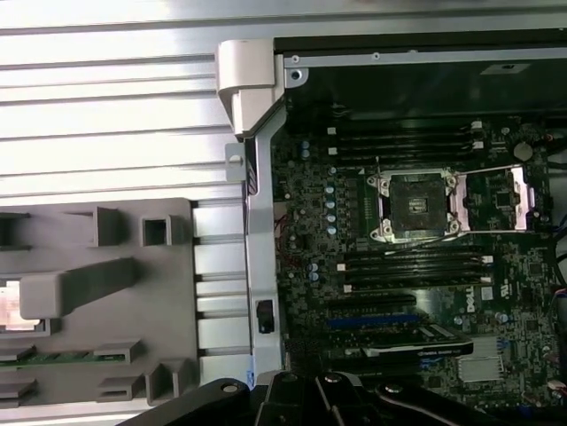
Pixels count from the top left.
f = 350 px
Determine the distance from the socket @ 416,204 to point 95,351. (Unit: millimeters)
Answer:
357 millimetres.
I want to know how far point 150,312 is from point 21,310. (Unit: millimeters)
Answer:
149 millimetres.
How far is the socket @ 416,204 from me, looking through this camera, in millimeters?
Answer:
361 millimetres.
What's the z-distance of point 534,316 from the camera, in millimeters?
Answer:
364 millimetres.
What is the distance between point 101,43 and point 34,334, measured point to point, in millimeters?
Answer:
315 millimetres.
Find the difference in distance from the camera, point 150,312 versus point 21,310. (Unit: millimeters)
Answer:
139 millimetres.
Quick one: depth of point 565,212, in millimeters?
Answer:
378 millimetres.
